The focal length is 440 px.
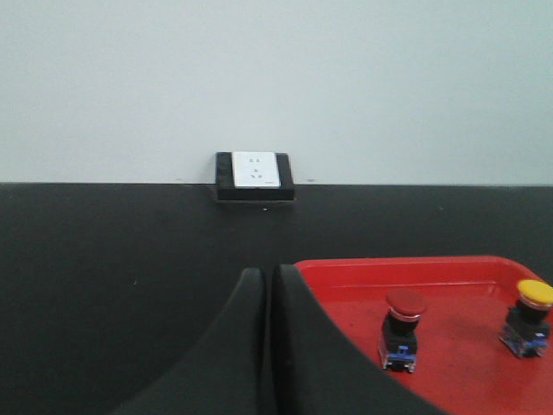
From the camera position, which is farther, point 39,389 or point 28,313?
point 28,313

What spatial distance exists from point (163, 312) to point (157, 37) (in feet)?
1.639

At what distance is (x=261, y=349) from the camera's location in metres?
0.099

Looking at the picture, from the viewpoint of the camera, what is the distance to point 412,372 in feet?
1.485

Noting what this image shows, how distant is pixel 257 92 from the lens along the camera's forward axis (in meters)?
0.843

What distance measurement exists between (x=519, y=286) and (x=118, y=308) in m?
0.442

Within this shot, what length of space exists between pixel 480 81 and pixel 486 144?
14.5cm

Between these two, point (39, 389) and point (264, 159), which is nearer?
point (39, 389)

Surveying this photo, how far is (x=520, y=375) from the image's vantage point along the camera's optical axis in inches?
18.25

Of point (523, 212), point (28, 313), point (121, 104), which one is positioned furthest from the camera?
point (523, 212)

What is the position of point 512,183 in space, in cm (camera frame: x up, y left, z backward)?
(5.7, -54.4, -103.4)

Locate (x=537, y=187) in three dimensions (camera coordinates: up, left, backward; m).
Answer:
(0.047, -0.600, -1.035)

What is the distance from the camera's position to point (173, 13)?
0.755 metres

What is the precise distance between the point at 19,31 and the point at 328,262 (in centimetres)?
63.8

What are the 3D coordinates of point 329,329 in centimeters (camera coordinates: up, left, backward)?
(-2.3, -1.0, -8.7)

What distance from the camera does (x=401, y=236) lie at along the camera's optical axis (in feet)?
2.454

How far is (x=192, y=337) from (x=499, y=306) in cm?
38.5

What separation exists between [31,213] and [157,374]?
42.8cm

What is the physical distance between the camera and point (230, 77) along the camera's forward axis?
2.698ft

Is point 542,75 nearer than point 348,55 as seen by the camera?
No

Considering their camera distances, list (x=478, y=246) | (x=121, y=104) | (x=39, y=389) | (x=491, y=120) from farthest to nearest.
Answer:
(x=491, y=120) → (x=121, y=104) → (x=478, y=246) → (x=39, y=389)

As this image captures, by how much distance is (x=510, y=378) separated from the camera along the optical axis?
45.9 cm

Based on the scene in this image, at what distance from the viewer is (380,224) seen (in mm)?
784
